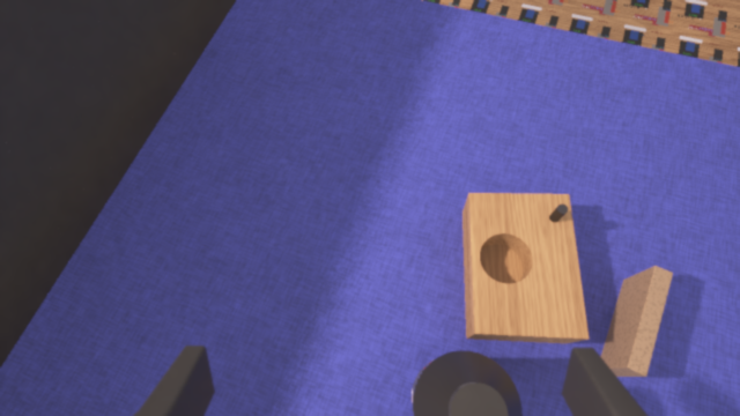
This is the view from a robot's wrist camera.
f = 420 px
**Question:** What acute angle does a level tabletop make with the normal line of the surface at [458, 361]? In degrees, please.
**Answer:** Approximately 34°

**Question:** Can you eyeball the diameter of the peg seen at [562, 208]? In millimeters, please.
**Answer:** Approximately 9 millimetres

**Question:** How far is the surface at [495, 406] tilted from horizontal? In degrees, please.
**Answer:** Approximately 0°

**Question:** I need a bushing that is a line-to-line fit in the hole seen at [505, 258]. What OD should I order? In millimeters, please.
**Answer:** Approximately 45 millimetres

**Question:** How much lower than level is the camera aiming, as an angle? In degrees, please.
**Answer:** Approximately 67°

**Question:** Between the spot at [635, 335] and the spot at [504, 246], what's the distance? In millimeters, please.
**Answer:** Approximately 125 millimetres

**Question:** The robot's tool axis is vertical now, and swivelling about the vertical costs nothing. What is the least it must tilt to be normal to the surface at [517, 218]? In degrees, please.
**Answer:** Approximately 0°

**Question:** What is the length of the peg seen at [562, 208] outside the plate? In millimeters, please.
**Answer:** Approximately 22 millimetres

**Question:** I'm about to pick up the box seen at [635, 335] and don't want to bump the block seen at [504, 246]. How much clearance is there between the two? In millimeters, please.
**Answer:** Approximately 30 millimetres

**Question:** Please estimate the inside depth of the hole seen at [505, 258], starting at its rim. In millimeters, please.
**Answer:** Approximately 33 millimetres

